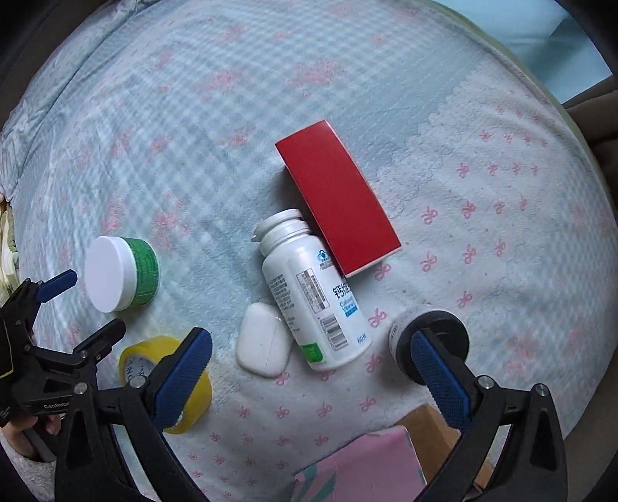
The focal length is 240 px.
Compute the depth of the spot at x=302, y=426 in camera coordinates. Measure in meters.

0.181 meters

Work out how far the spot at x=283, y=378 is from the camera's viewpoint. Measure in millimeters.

184 millimeters

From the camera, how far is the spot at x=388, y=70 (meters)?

0.176 meters

